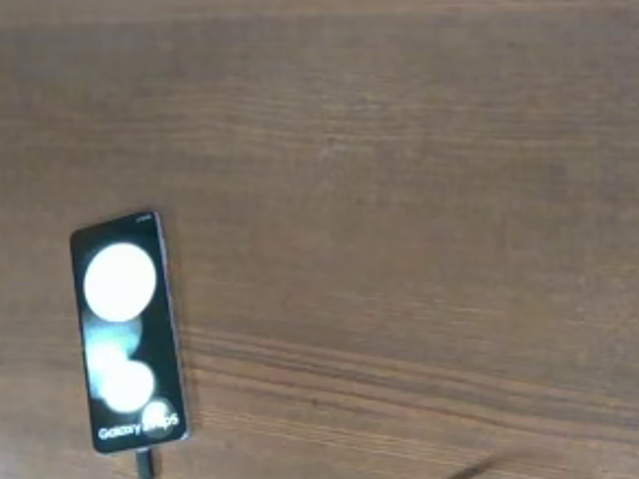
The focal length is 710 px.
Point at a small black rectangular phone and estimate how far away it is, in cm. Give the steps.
Position in the image: (138, 412)
Endpoints: (113, 222), (142, 446)
Span in the image = √((142 − 113)² + (446 − 222)²) = 226 px
Physical span ≈ 16.2 cm
Distance from the camera = focal length × physical span ÷ span in the image = 710 × 16.2 ÷ 226 = 50.9 cm
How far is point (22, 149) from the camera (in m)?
0.559
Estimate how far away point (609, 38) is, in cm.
44.9
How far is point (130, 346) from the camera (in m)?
0.493
